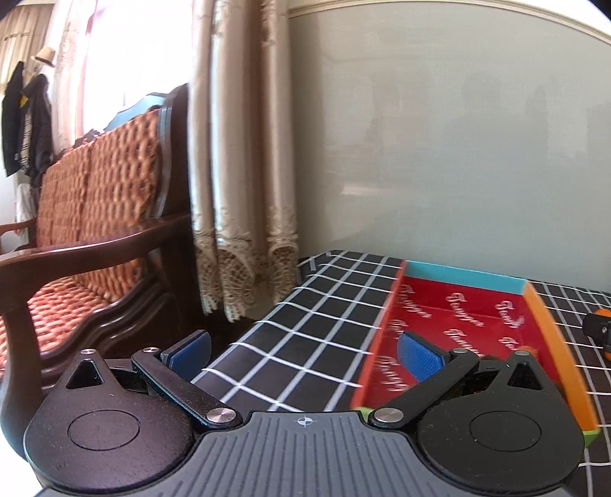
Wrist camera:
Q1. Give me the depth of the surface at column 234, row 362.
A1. 25.5 centimetres

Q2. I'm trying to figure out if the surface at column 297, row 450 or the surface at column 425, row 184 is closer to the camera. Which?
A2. the surface at column 297, row 450

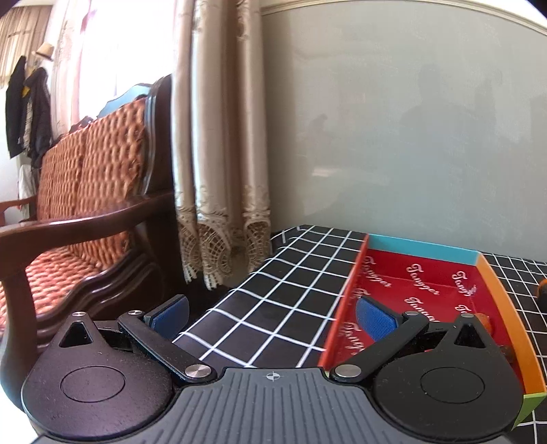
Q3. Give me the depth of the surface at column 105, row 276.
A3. 51.2 centimetres

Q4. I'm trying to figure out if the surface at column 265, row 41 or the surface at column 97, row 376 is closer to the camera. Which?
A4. the surface at column 97, row 376

